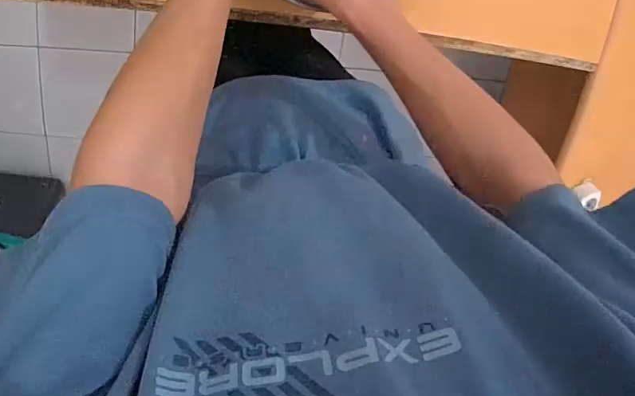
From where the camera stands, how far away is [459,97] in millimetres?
388

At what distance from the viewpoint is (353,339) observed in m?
0.237

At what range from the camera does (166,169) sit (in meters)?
0.300

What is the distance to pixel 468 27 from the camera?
659 mm

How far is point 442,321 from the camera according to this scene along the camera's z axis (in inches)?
9.80
